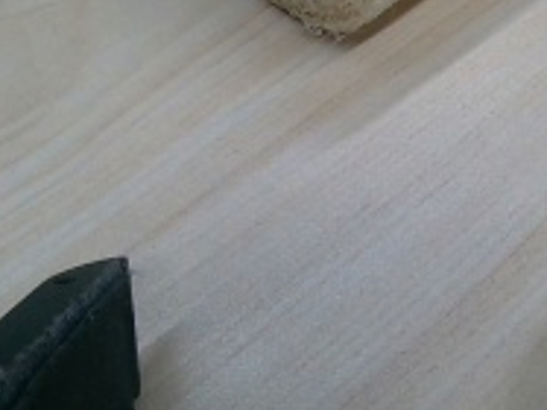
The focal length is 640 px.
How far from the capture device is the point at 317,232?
0.380ft

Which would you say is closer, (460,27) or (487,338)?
(487,338)

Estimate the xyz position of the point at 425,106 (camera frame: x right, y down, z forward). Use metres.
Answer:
(0.031, -0.020, 0.130)

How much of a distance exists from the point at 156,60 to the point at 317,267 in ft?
0.200

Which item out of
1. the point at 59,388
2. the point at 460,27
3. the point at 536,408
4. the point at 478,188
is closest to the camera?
the point at 59,388

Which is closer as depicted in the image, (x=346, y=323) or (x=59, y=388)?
(x=59, y=388)

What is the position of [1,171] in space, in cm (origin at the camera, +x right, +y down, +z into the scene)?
(-5.2, -0.6, 12.9)

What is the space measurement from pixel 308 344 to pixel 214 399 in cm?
1.8

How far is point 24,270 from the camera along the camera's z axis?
0.382ft

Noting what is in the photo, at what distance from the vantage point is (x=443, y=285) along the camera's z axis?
0.354 feet

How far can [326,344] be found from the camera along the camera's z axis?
10.4 cm

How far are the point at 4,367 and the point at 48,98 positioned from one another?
0.084 meters

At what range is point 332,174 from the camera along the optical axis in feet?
0.402

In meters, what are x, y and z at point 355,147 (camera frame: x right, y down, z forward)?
(0.016, -0.011, 0.125)

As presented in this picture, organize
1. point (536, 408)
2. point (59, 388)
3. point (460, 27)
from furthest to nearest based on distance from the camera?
point (460, 27)
point (536, 408)
point (59, 388)

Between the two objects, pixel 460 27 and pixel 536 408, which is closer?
pixel 536 408

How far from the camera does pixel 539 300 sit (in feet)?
0.344

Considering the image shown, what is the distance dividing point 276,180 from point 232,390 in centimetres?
4.1

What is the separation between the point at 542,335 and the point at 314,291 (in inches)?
1.55

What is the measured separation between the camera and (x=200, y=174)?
0.410 feet

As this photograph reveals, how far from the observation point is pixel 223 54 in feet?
0.465

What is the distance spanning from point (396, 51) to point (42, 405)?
10.3 cm

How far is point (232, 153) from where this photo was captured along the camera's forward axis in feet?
0.416
